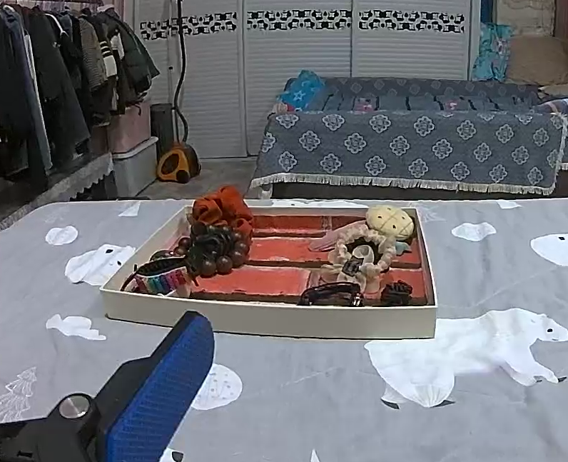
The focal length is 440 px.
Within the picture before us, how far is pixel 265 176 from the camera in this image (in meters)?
1.798

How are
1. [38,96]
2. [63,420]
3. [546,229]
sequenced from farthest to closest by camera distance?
[38,96], [546,229], [63,420]

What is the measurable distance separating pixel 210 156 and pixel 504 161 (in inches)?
109.53

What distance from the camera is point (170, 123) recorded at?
3.453 meters

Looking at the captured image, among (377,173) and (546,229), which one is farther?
(377,173)

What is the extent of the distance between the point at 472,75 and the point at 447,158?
2.189 m

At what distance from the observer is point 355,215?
0.595 meters

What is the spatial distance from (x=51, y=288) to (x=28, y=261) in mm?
100

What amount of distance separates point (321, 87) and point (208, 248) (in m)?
2.769

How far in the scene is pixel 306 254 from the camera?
546 mm

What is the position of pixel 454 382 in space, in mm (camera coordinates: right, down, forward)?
(128, 122, 315)

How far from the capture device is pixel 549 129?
63.50 inches

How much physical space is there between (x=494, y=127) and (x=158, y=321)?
1652 millimetres

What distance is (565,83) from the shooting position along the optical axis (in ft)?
9.944

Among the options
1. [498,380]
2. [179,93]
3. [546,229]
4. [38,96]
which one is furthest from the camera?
[179,93]

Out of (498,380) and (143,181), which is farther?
(143,181)

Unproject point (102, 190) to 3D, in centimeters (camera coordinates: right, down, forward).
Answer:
(-118.7, -23.2, 267.8)

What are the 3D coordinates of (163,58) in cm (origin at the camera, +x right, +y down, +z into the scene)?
(-113.7, -147.0, 362.6)

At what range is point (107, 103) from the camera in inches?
92.79

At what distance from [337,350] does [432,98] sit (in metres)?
3.076

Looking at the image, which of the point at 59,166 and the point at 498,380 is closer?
the point at 498,380

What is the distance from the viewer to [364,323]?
0.378m

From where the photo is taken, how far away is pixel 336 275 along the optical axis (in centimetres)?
48.6
